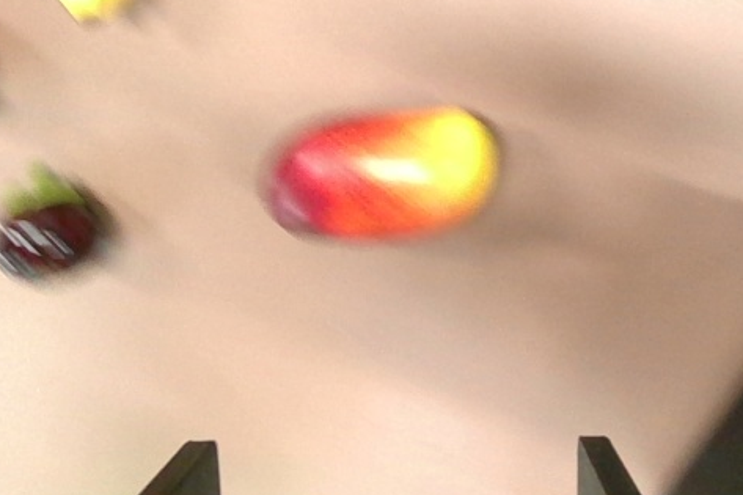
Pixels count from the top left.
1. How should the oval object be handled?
Grip it gently across its narrower side, since its smooth, rounded surface could slip or roll.
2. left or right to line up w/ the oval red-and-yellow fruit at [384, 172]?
That's left.
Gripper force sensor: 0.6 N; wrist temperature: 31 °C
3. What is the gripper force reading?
0.6 N
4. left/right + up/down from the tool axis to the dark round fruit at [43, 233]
I'd say 22.7 cm left and 3.8 cm up.
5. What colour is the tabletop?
The tabletop is a light beige.
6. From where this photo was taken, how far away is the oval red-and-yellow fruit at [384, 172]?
Close to 28.6 cm.
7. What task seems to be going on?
The gripper seems to be moving over a table to pick up one of the objects on it.
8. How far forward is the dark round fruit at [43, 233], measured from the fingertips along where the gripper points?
20.0 cm from the fingertips.
